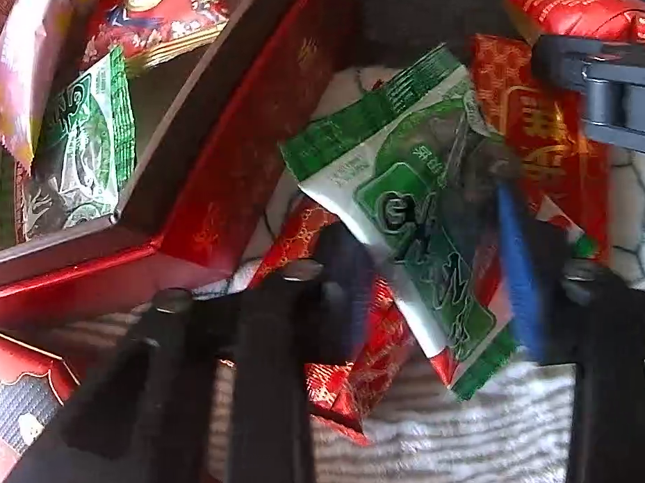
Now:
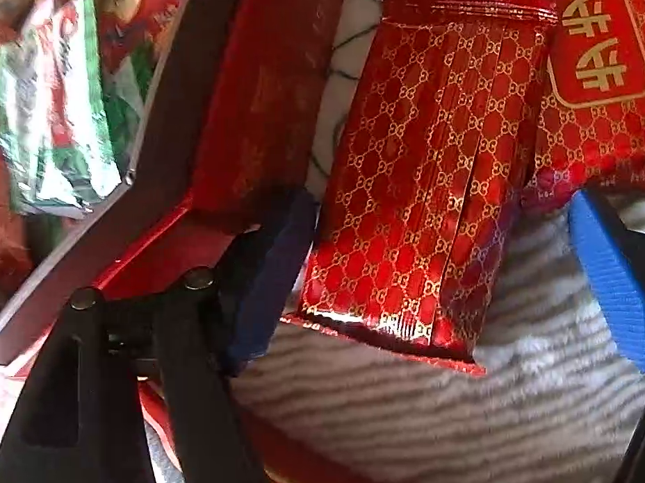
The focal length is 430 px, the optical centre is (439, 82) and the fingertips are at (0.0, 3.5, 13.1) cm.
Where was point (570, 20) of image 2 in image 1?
[529, 165]
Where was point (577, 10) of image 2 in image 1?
[538, 157]
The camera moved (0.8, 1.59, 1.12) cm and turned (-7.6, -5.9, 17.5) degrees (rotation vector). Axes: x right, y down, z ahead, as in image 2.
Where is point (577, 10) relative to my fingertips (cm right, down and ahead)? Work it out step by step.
In image 1: (538, 157)
Lens distortion: too large to triangulate
Estimated depth ≈ 12.7 cm
Right of the camera ≈ 4.3 cm
Down from the camera ≈ -2.2 cm
From the fingertips = (right, down, depth) − fingertips = (4.3, -2.2, 12.7) − (0.0, 3.5, 13.1) = (4.3, -5.7, -0.4) cm
Between the fingers? no
